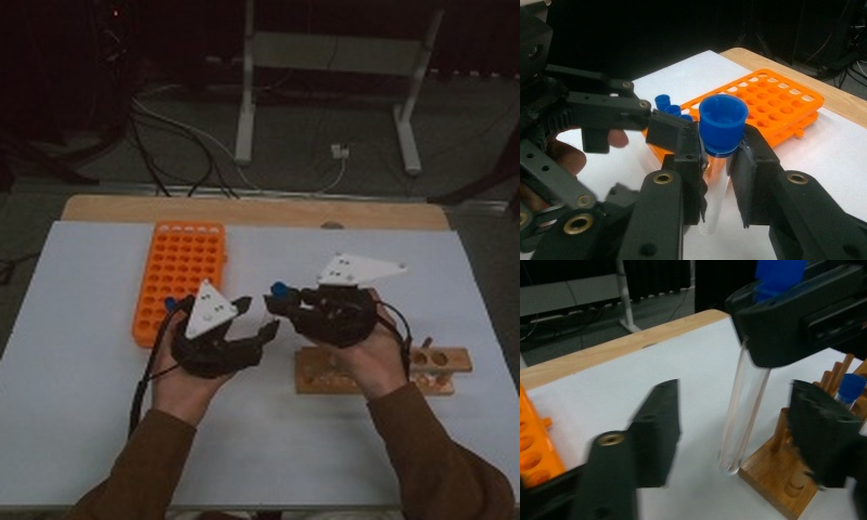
Quick one: depth of the tube seen at [743, 411]? (Unit: cm) Answer: Depth: 11.0 centimetres.
Work out how far the tube seen at [743, 411] is from the spot at pixel [725, 482]. (Unit: cm) Answer: My estimate is 15.0 centimetres.
What's the depth to the spot at pixel [596, 353]? (Unit: cm) Answer: It's 45.4 centimetres away.
